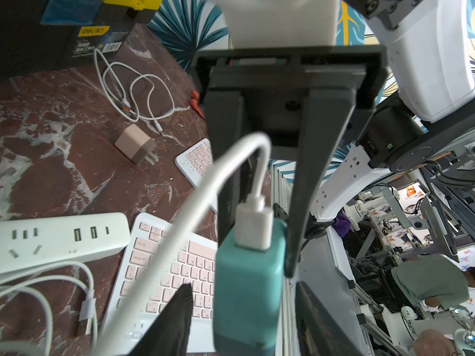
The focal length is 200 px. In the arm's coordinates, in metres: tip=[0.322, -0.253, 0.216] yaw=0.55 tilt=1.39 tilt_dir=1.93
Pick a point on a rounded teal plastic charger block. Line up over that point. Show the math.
Rounded teal plastic charger block: pixel (248, 292)
Going straight down, the gripper lands at: (86, 350)
Gap right in the image ≈ -0.015 m (measured in the arm's xy plane; from this camera angle, the point appears right of the landing spot)
Gap up in the image ≈ -0.009 m (measured in the arm's xy plane; from this camera angle, the point appears above the landing spot)
Image right, in the arm's axes = (cos(yaw), sin(yaw)) = (cos(0.55), sin(0.55)) = (0.853, 0.523)
Image up, in the arm's axes = (-sin(yaw), cos(yaw)) = (-0.523, 0.853)
Move = gap right × image right + gap up × image up = -0.015 × (0.853, 0.523) + (-0.009) × (-0.523, 0.853) = (-0.008, -0.016) m
New position = tip + move = (0.322, -0.253) + (-0.008, -0.016) = (0.314, -0.269) m
Distance to move = √((-0.008)² + (-0.016)²) = 0.018 m
Lined up already (within 0.02 m)? 0.018 < 0.02, so yes
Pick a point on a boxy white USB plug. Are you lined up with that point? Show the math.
Boxy white USB plug: pixel (252, 228)
Going straight down, the gripper lands at: (86, 350)
Gap right in the image ≈ -0.025 m (measured in the arm's xy plane; from this camera angle, the point appears right of the landing spot)
Gap up in the image ≈ 0.006 m
Image right, in the arm's axes = (cos(yaw), sin(yaw)) = (cos(0.55), sin(0.55)) = (0.853, 0.523)
Image up, in the arm's axes = (-sin(yaw), cos(yaw)) = (-0.523, 0.853)
Move = gap right × image right + gap up × image up = -0.025 × (0.853, 0.523) + 0.006 × (-0.523, 0.853) = (-0.024, -0.008) m
New position = tip + move = (0.322, -0.253) + (-0.024, -0.008) = (0.298, -0.261) m
Distance to move = √((-0.024)² + (-0.008)²) = 0.025 m
Lined up (within 0.02 m)? 0.025 ≥ 0.02, so no
